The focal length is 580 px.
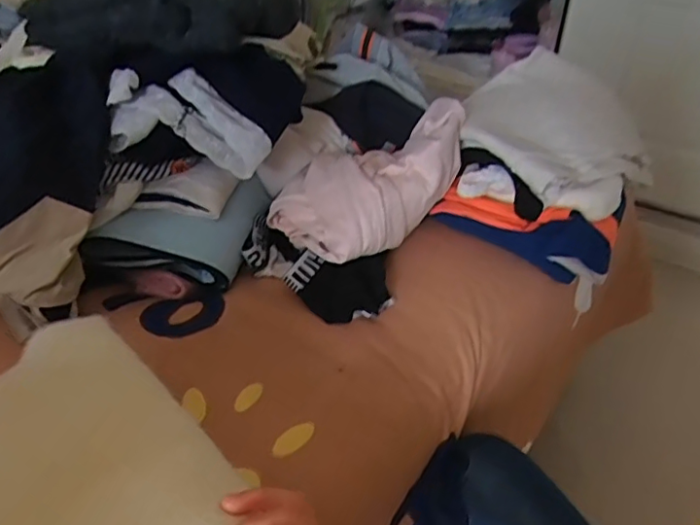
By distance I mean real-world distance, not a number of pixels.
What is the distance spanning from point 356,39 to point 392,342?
1.644 ft

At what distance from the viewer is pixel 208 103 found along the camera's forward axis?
0.595 meters

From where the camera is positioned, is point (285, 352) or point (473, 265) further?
point (473, 265)

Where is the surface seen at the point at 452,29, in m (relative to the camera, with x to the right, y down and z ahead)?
(0.301, -0.683, 1.703)

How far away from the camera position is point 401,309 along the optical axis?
0.569 m

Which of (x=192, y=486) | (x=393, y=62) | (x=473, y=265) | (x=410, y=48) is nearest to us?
(x=192, y=486)

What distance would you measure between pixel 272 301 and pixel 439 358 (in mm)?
174

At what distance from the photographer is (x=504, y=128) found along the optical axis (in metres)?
0.719

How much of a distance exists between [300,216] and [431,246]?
159 millimetres

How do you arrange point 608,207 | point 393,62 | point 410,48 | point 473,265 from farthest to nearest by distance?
1. point 410,48
2. point 393,62
3. point 608,207
4. point 473,265

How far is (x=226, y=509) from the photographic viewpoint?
32.9 cm

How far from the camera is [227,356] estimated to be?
1.695ft

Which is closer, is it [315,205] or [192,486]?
[192,486]

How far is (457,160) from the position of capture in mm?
653

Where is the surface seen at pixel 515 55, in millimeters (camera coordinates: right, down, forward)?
(442, -551, 1547)

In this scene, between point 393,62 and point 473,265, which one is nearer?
point 473,265

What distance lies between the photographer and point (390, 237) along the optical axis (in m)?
0.618

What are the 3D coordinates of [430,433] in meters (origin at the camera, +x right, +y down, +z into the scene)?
(0.071, 0.150, 0.512)

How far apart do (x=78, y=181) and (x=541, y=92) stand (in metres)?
0.567

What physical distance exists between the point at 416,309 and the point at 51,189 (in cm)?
36.3

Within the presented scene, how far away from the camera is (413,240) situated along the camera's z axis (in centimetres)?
66.2

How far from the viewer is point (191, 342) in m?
0.527

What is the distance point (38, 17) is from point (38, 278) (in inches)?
13.78
